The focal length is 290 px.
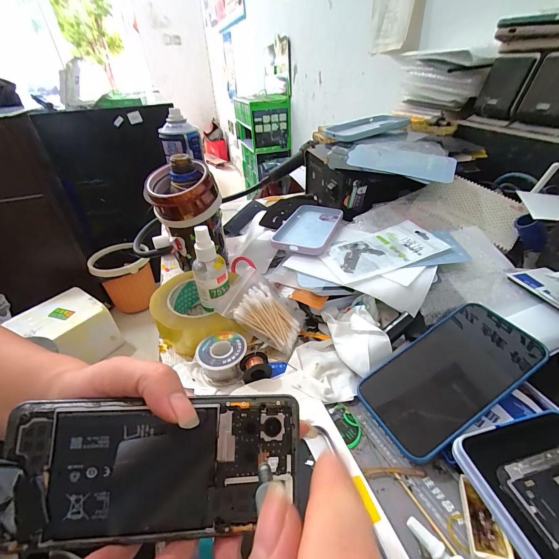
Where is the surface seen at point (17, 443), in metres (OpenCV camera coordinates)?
(-0.143, 0.089, 0.158)

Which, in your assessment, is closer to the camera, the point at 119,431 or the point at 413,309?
the point at 119,431

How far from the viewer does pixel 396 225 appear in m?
0.415

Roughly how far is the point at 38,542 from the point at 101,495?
36 mm

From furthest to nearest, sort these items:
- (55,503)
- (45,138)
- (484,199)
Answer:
(45,138)
(484,199)
(55,503)

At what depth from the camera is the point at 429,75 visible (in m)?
0.615

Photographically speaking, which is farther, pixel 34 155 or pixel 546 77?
pixel 34 155

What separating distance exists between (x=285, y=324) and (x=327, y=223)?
0.639 feet

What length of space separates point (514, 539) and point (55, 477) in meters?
0.276

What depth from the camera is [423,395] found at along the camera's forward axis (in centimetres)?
32.3

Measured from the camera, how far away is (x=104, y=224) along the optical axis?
1.435m

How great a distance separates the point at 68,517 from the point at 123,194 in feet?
4.550

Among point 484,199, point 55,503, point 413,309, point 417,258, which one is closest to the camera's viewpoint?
point 55,503

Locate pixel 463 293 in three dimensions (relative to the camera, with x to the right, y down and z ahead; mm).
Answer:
(209, 16, 328)

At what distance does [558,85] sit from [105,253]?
5.522 ft

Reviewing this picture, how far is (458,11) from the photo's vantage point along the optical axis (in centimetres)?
70.0

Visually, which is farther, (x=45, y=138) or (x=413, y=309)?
(x=45, y=138)

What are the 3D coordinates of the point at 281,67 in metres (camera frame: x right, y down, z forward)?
(0.011, -1.247, 1.703)

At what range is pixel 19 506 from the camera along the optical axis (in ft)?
0.504

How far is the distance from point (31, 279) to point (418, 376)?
5.234 ft

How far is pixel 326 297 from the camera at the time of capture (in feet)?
1.152

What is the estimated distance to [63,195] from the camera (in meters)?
1.335

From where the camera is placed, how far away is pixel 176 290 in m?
0.379
